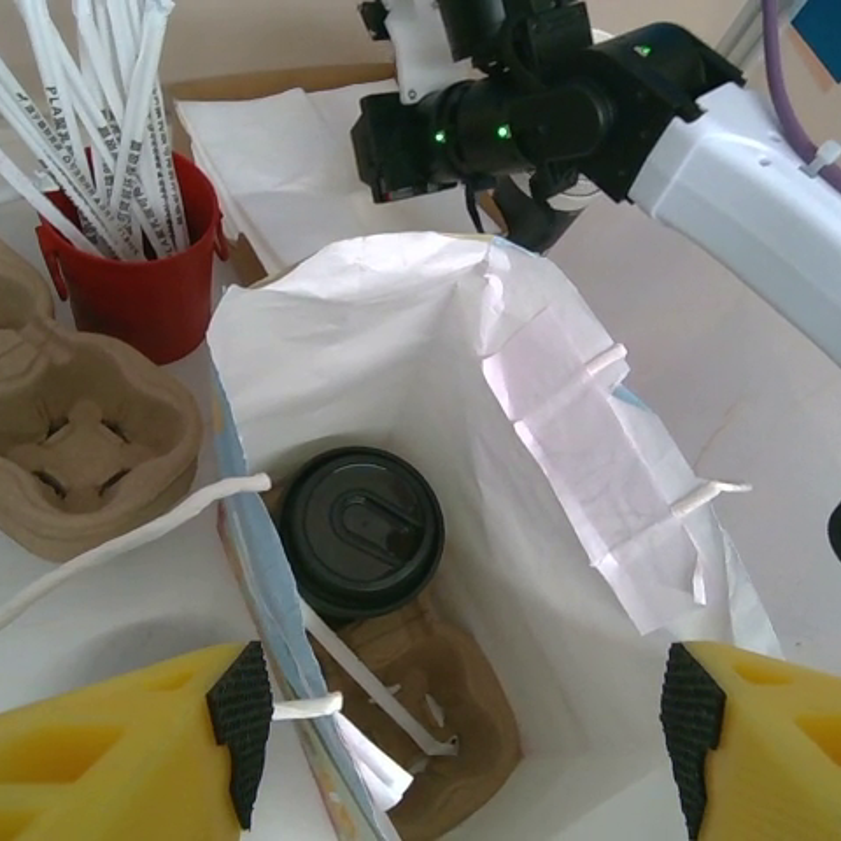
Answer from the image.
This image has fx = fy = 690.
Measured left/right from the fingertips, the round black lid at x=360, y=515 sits 0.050 m left.
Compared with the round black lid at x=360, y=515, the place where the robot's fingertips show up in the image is lower.
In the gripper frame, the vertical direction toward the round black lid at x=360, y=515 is down.
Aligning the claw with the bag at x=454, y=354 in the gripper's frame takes 0.003 m left and 0.042 m down.
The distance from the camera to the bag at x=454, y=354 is 0.326 m.
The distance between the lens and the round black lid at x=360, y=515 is 0.349 m.
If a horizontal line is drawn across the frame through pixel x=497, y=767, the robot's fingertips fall above it.
